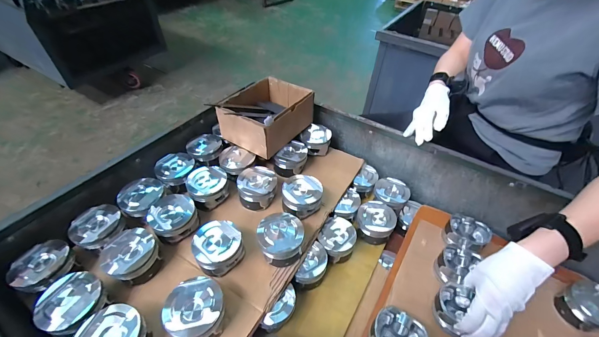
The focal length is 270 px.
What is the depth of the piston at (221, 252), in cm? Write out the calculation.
Endpoints: (218, 220), (218, 277)
Actual size ≈ 10.3 cm
Size in the image = 277 − 220 = 57 px
Depth = focal length × actual size / size in the image = 270 × 10.3 / 57 = 48.8 cm
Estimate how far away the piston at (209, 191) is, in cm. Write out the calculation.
Endpoints: (206, 166), (206, 210)
Actual size ≈ 9.9 cm
Size in the image = 210 − 166 = 44 px
Depth = focal length × actual size / size in the image = 270 × 9.9 / 44 = 60.8 cm
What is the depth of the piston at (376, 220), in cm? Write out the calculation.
Endpoints: (376, 200), (376, 244)
Actual size ≈ 10.1 cm
Size in the image = 244 − 200 = 44 px
Depth = focal length × actual size / size in the image = 270 × 10.1 / 44 = 62.0 cm
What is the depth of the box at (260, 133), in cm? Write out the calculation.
Endpoints: (215, 110), (313, 110)
Actual size ≈ 24.8 cm
Size in the image = 313 − 215 = 98 px
Depth = focal length × actual size / size in the image = 270 × 24.8 / 98 = 68.3 cm
